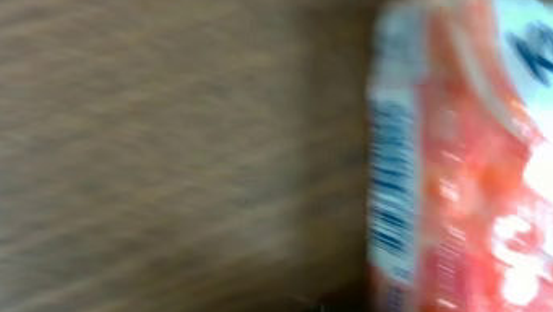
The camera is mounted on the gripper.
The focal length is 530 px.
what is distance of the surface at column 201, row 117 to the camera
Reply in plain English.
Along the camera's viewing axis, the surface at column 201, row 117 is 9.3 cm out.
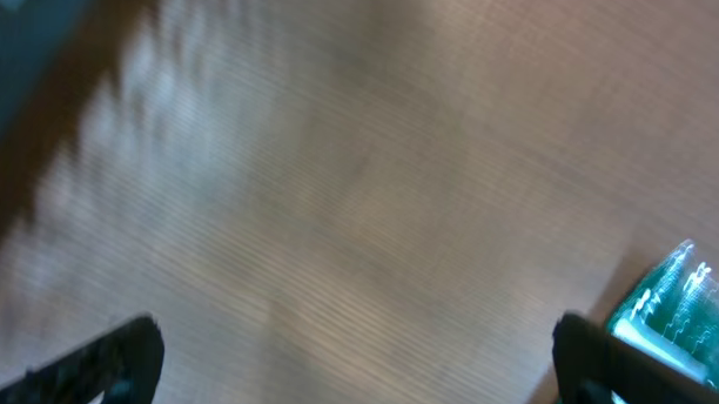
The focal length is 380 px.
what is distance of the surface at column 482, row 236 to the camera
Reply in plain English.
Along the camera's viewing axis, the surface at column 482, row 236 is 20.0 cm out.
